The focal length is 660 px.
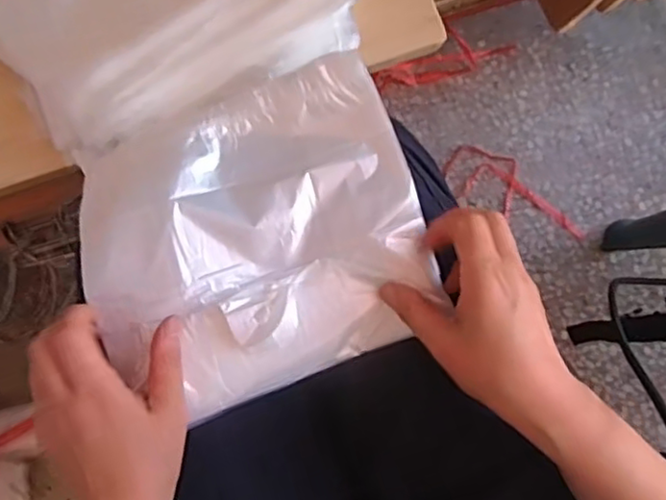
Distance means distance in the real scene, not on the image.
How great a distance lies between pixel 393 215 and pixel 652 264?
61.1 centimetres

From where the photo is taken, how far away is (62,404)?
388 mm

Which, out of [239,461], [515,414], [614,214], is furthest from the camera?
[614,214]

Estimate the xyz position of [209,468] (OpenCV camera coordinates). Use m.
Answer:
(-0.081, 0.142, 0.428)

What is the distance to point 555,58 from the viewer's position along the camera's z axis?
0.95m

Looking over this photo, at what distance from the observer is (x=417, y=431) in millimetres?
458

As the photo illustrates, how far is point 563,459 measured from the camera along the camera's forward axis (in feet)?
1.23

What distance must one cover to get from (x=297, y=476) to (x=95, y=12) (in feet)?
1.21

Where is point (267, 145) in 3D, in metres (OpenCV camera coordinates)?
(-0.046, -0.073, 0.460)

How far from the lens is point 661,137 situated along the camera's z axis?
36.86 inches

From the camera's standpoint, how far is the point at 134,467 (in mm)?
389

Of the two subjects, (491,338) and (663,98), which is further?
(663,98)

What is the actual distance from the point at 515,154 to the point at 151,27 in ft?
1.96

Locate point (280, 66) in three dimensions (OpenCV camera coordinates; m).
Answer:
(-0.038, -0.133, 0.479)

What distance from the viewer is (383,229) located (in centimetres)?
44.4

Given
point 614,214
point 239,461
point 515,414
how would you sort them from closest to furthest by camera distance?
1. point 515,414
2. point 239,461
3. point 614,214

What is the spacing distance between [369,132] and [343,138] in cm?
1.9

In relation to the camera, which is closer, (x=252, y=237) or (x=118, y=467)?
(x=118, y=467)

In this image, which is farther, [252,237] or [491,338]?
[252,237]

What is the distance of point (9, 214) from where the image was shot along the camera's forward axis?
59.7 centimetres

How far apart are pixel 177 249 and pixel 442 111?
1.975 ft

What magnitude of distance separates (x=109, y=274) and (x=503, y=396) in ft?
0.86

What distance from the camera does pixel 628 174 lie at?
0.93 metres
